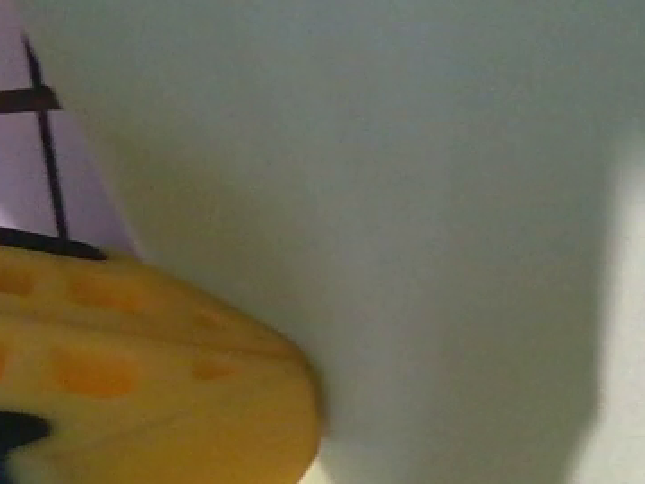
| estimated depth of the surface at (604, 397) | 2.7 inches. |
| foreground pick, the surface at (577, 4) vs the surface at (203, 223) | The surface at (577, 4). |
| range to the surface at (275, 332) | 3.9 inches. |
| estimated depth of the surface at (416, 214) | 3.1 inches. |
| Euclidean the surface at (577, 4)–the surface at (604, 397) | 1.5 inches. |
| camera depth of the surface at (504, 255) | 2.9 inches. |
